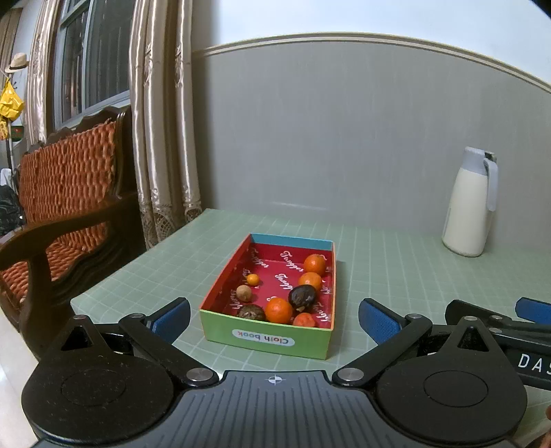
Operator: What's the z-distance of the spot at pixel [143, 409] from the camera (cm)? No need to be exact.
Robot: Approx. 4 cm.
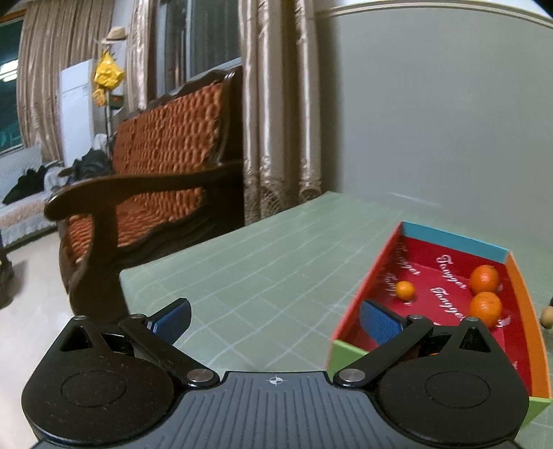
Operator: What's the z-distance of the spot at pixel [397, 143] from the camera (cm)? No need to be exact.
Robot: Approx. 55 cm.
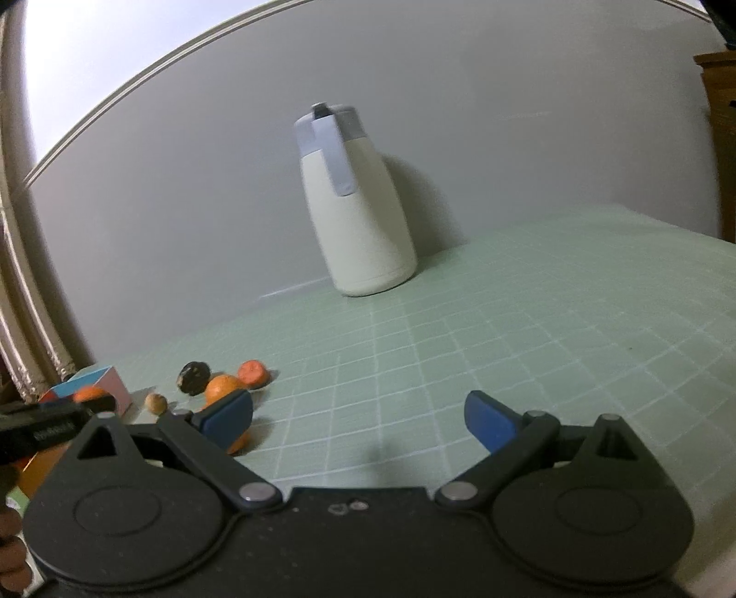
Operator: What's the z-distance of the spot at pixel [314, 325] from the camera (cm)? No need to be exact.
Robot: Approx. 44 cm.
